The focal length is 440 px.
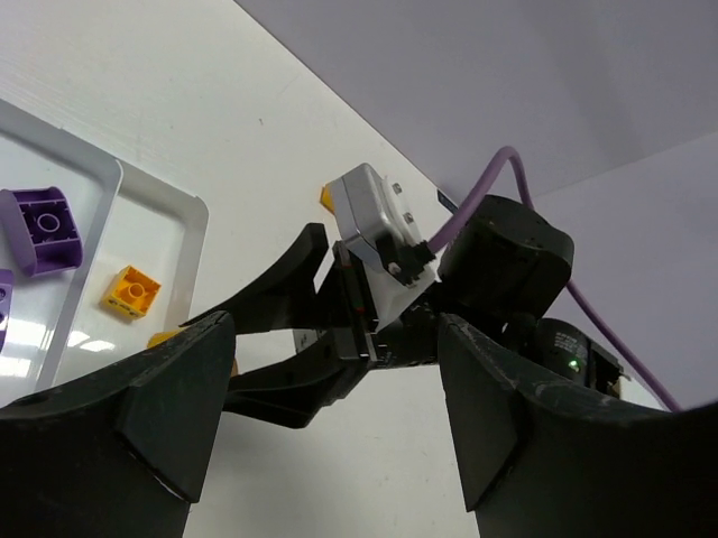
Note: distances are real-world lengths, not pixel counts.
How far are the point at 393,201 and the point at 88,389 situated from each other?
0.509ft

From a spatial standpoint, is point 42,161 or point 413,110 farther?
point 413,110

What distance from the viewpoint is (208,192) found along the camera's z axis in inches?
18.81

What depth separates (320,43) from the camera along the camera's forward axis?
2.177ft

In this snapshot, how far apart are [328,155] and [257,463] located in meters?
0.45

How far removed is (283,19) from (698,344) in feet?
2.73

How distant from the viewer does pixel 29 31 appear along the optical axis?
0.38m

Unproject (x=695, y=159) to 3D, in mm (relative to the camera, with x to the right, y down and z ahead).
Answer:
(646, -213, 817)

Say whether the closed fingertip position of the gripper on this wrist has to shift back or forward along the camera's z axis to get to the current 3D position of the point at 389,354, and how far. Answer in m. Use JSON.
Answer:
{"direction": "forward", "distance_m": 0.120}

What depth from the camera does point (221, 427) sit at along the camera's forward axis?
413 millimetres

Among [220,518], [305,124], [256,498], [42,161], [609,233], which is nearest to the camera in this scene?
[42,161]

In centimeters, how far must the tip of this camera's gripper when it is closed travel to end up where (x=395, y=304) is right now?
9.1

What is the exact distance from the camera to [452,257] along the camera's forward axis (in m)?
0.27

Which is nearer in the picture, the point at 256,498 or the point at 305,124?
the point at 256,498

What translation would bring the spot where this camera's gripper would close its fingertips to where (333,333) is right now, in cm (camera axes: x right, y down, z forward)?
(-0.3, 1.5, 8.1)

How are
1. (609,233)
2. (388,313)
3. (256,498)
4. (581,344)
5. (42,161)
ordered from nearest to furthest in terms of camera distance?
(388,313), (581,344), (42,161), (256,498), (609,233)

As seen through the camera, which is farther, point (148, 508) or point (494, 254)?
point (494, 254)

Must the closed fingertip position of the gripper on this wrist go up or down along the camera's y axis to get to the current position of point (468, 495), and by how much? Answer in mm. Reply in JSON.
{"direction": "down", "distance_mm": 40}

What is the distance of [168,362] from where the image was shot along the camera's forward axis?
0.322 feet

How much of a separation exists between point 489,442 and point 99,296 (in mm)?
356

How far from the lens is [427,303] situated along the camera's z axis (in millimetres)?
283

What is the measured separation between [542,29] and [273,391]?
655 mm

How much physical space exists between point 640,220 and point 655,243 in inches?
2.27

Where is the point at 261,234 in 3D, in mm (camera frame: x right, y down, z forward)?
(-105, -46, 522)

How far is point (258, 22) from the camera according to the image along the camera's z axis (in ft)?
2.08

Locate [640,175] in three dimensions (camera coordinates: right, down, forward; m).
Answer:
(0.579, -0.196, 0.871)

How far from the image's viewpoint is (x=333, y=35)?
65.2 centimetres
